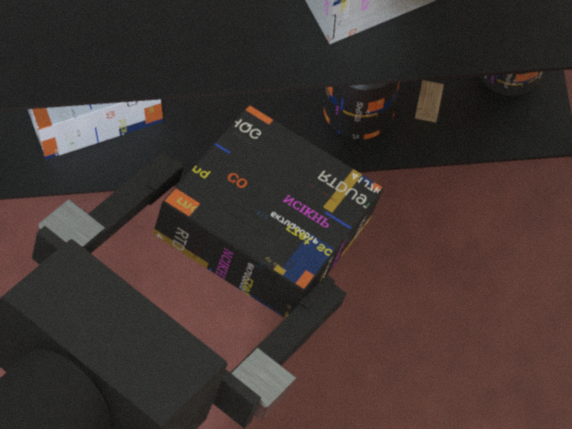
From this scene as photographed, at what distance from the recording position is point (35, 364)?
0.735 metres

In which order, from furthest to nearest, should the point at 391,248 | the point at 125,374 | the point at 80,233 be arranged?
the point at 391,248
the point at 80,233
the point at 125,374

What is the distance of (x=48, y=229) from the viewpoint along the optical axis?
0.792 metres

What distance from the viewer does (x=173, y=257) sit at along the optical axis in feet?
5.446

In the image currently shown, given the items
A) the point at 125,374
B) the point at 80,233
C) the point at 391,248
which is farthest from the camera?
the point at 391,248

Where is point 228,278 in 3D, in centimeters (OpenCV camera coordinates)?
(-2.7, 3.0, 82.4)

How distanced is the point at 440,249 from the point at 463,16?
0.239 metres

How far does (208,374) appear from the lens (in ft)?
2.452

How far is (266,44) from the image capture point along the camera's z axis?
1.537 metres

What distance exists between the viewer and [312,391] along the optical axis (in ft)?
5.282

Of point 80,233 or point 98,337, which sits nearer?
point 98,337

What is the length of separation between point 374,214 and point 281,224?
86.6cm

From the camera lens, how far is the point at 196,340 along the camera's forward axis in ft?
2.482

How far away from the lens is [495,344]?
1.631 m

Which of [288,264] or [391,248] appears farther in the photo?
[391,248]

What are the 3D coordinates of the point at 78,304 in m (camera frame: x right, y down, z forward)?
(-0.089, 0.039, 0.753)

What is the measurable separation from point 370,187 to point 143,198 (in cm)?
11.1

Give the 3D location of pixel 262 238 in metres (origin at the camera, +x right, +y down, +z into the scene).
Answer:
(-0.011, 0.011, 0.813)

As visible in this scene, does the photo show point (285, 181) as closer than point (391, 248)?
Yes

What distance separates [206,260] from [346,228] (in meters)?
0.068

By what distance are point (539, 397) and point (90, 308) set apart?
0.924 meters

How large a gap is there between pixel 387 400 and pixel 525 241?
20.9 centimetres

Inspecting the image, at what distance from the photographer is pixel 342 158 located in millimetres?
1699
